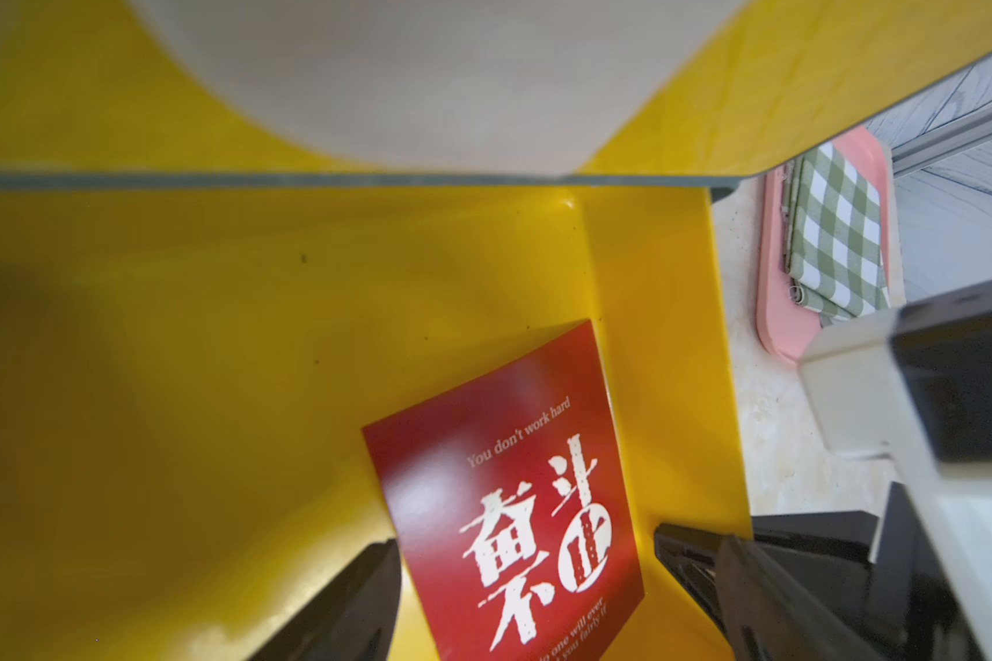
For someone being photographed and looking back at this camera, is the pink tray at <788, 324> on their right or left?
=> left
Which half, top or bottom, does the green-white checked cloth at <834, 256> occupy after the frame is given a three-quarter turn anticlockwise?
=> bottom
